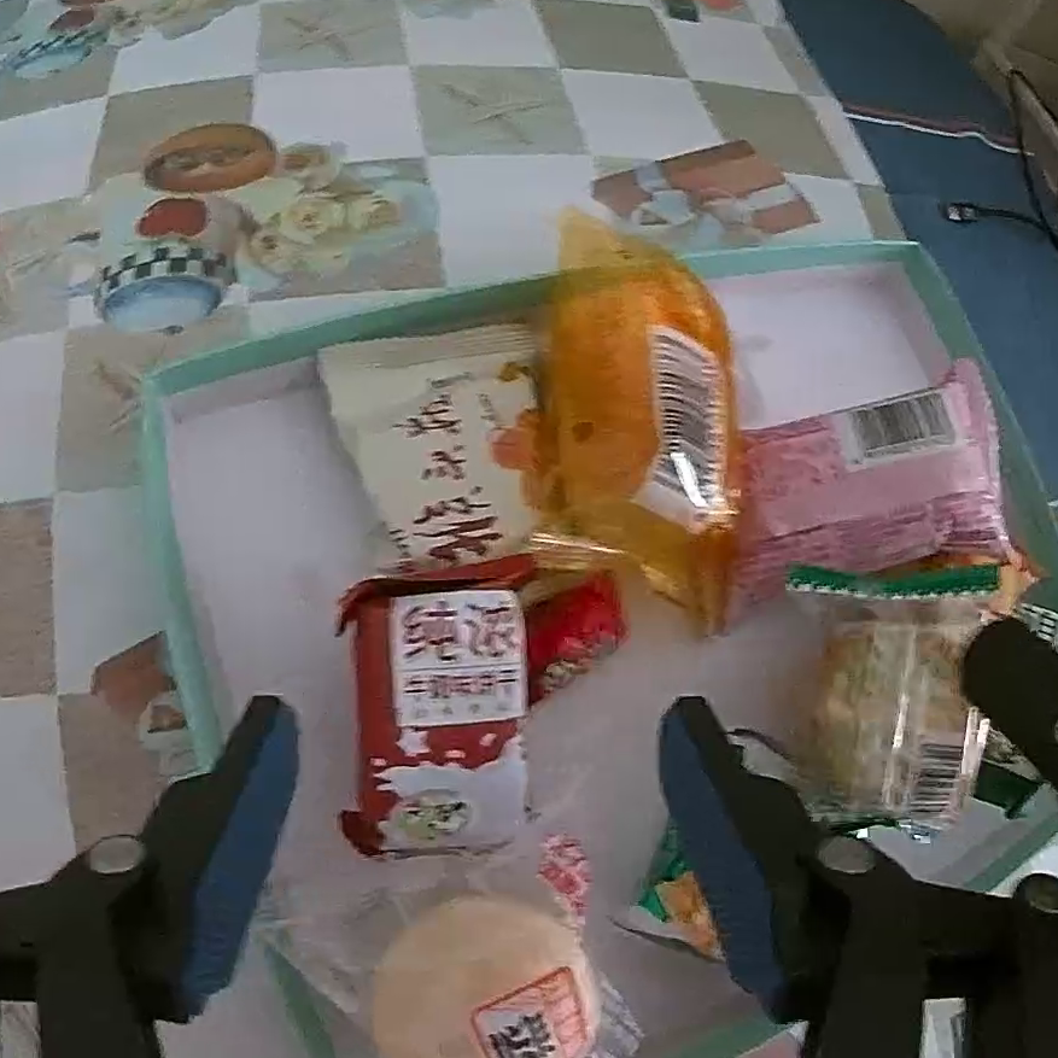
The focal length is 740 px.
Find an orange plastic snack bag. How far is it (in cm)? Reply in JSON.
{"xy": [641, 403], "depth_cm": 17.5}
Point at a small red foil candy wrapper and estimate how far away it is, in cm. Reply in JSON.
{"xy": [573, 626], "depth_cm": 19.3}
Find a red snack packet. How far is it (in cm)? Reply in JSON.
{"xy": [439, 642], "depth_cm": 16.8}
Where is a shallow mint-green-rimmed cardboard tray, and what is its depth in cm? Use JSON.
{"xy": [982, 849], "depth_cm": 20.1}
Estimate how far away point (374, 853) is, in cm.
16.4
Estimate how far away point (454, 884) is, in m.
0.146
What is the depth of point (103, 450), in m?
0.209
